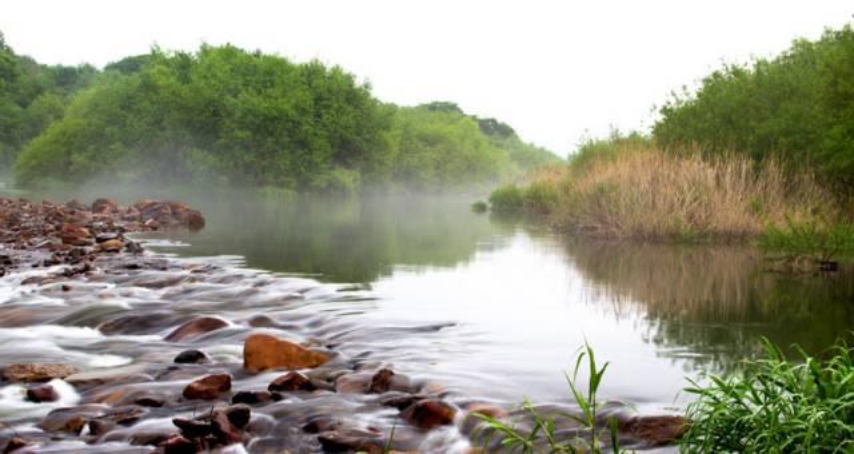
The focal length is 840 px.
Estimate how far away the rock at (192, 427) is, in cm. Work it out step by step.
Endpoints: (172, 423), (211, 426)
True size ≈ 28.4 cm
Apparent size = √((211 − 172)² + (426 − 423)²) = 39 px
Distance = focal length × true size / apparent size = 840 × 28.4 / 39 = 611.7 cm
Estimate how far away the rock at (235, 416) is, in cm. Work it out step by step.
Endpoints: (223, 412), (251, 412)
True size ≈ 21.5 cm
Apparent size = 251 − 223 = 28 px
Distance = focal length × true size / apparent size = 840 × 21.5 / 28 = 645.0 cm
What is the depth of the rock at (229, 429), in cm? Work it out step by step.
Endpoints: (212, 411), (242, 442)
True size ≈ 31.5 cm
Apparent size = √((242 − 212)² + (442 − 411)²) = 43 px
Distance = focal length × true size / apparent size = 840 × 31.5 / 43 = 615.3 cm
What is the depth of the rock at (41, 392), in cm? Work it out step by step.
Endpoints: (24, 394), (58, 392)
True size ≈ 29.5 cm
Apparent size = √((58 − 24)² + (394 − 392)²) = 34 px
Distance = focal length × true size / apparent size = 840 × 29.5 / 34 = 728.8 cm
